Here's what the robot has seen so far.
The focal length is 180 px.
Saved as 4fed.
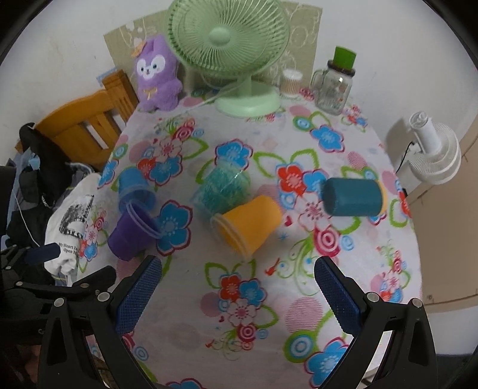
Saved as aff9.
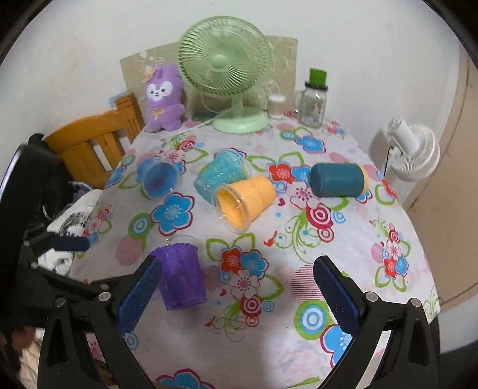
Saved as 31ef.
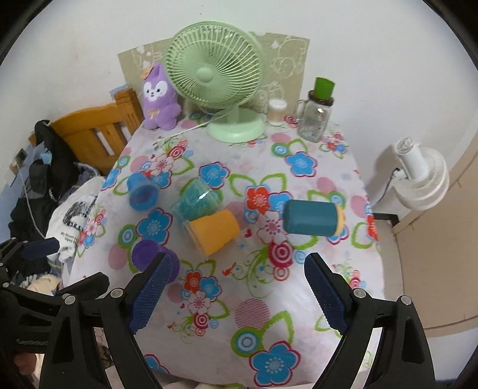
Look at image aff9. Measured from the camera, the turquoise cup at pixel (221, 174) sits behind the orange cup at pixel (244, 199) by 0.049 m.
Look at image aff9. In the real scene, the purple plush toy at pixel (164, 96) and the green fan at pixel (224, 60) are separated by 0.248 m, point to point.
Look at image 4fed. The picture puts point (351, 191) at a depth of 0.244 m.
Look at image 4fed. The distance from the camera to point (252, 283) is 0.247 m.
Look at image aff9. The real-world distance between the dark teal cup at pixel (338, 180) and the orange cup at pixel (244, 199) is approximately 0.179 m.
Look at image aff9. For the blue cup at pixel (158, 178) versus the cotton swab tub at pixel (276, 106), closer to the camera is the blue cup.
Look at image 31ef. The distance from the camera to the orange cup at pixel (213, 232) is 0.284 m.
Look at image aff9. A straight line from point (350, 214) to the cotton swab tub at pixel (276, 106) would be 0.400 m long.
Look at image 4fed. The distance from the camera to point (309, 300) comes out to 0.228 m.
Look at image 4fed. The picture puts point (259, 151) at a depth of 0.349 m.
